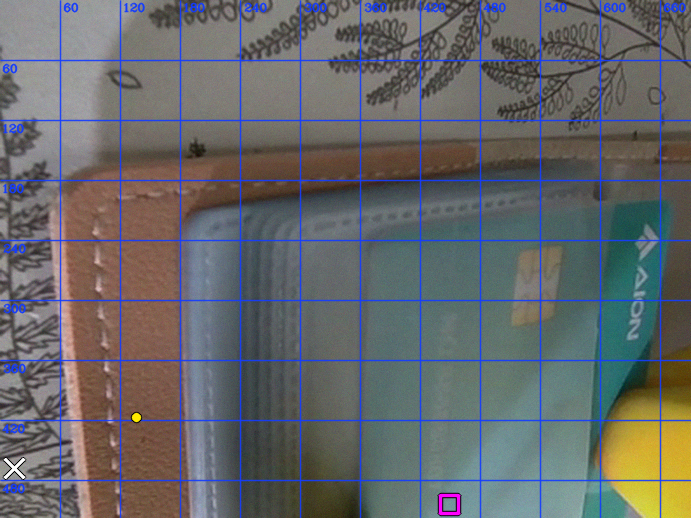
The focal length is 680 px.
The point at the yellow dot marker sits 7 cm from the camera.
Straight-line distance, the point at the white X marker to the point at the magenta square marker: 6 cm.
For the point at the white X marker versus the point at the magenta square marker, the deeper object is the point at the magenta square marker.
